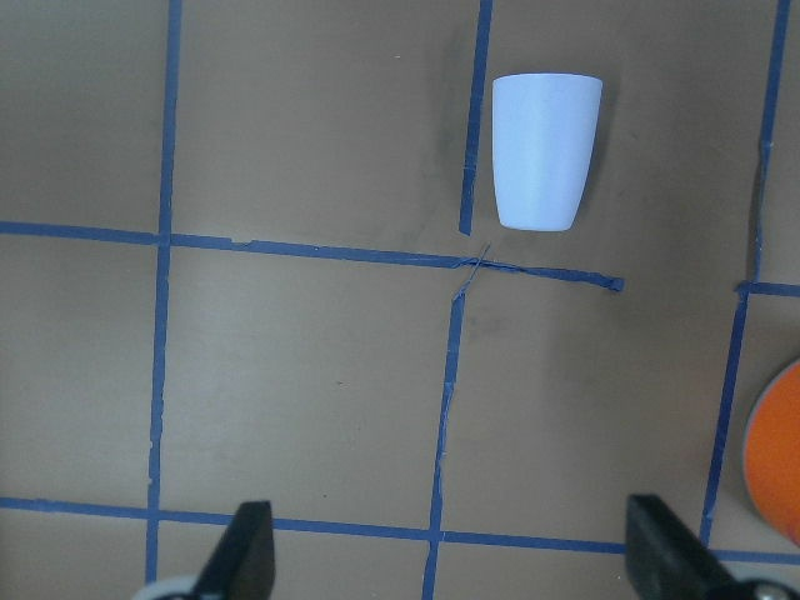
Query: What's the minimum gripper opening that fits around the cup at pixel (543, 111) (centimeters)? Leave out the unit.
Result: 7.0
Query: Longest side of the cup at pixel (543, 111) — how long (centimeters)? Leave out the unit.
Result: 10.7
Query: Compute the depth of the cup at pixel (543, 111) in camera coordinates. (in centimeters) Leave out the unit.
Result: 39.8
